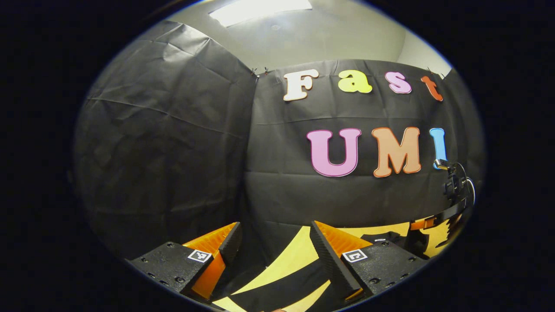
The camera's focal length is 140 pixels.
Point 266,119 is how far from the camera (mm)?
Roughly 963 millimetres.
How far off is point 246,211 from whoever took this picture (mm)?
Somewhere near 861 millimetres.
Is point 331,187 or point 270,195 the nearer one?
Point 331,187 is the nearer one.
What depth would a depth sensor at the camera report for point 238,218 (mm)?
I'd estimate 767 millimetres.
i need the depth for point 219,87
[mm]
Estimated at 639 millimetres.
